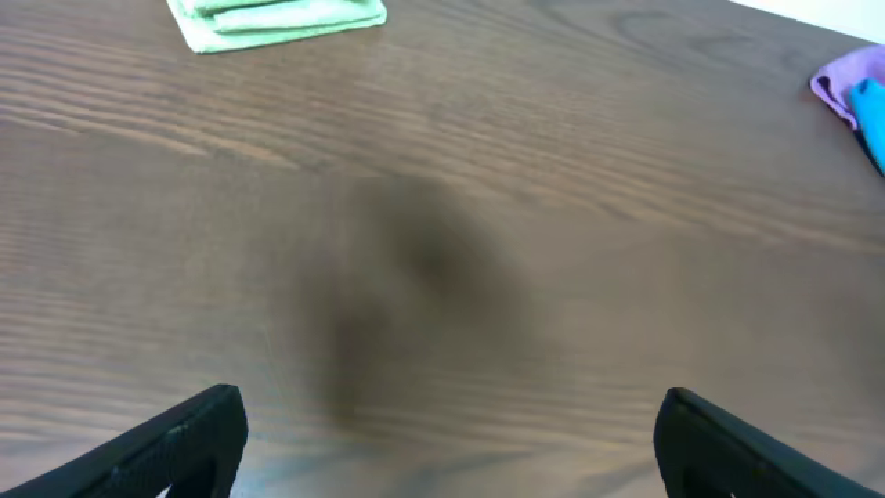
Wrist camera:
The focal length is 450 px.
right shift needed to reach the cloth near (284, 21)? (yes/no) no
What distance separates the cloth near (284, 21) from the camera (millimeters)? Estimated at 340 mm.
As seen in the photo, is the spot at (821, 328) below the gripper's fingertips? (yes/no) No.
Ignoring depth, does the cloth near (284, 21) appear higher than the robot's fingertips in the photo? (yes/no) Yes.
